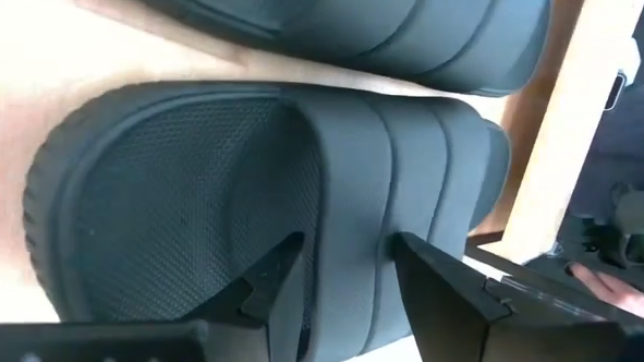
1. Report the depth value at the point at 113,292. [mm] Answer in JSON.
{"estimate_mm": 83}
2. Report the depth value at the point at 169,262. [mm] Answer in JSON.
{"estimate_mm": 92}
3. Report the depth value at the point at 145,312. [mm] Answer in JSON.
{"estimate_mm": 89}
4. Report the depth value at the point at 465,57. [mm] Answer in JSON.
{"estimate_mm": 144}
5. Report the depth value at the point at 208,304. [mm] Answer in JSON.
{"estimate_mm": 63}
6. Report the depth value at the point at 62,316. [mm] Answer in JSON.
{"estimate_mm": 77}
